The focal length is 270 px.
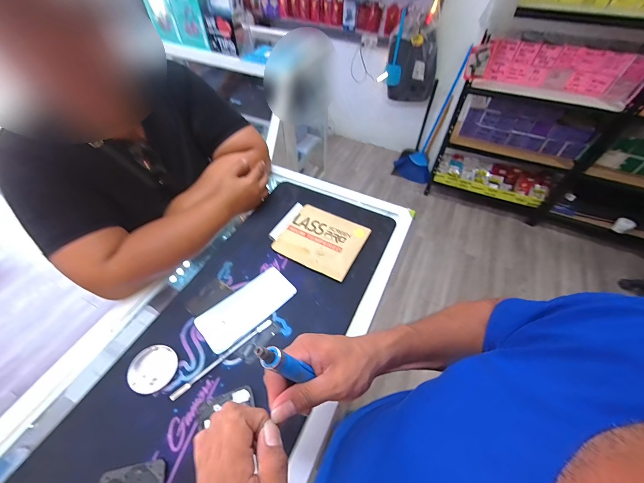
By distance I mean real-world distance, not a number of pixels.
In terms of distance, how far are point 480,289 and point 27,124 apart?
1893 mm

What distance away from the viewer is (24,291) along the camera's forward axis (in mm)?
1589

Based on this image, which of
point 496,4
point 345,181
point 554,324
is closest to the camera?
point 554,324

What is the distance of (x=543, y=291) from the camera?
5.294ft

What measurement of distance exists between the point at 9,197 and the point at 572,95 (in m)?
2.13

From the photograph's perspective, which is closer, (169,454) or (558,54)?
(169,454)

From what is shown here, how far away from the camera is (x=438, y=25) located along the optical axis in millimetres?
1476

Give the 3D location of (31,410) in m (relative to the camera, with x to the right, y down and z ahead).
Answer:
(-0.420, 0.243, 0.393)

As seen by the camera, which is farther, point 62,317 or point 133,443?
point 62,317

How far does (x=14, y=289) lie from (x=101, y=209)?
1.80m

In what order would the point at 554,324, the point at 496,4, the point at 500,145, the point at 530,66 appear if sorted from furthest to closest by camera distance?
the point at 500,145 → the point at 530,66 → the point at 496,4 → the point at 554,324

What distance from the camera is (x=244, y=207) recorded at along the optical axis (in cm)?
55.9

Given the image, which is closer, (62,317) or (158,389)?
(158,389)

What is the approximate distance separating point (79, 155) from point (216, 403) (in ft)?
1.54

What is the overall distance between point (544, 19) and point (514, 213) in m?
1.12

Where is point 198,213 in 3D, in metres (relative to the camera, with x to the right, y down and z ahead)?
(-0.230, -0.053, 0.506)

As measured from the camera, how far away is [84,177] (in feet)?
1.58

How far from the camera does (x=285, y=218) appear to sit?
0.58 m

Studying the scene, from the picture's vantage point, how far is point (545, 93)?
1.45 meters

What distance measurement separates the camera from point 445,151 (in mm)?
1886

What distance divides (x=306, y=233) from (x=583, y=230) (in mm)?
2128

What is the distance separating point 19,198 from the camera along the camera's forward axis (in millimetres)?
425

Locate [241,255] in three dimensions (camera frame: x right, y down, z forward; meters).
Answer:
(-0.156, 0.028, 0.530)
